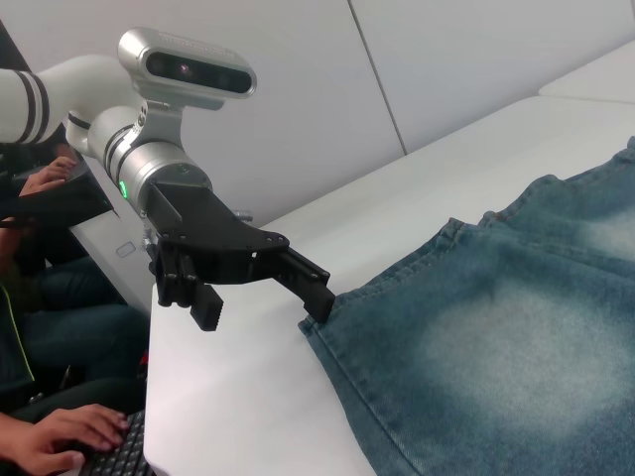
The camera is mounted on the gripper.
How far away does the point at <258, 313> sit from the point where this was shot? I'd say 23.3in.
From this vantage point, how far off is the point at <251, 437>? Roughly 16.6in from the viewpoint.
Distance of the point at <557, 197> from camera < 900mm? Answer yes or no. yes
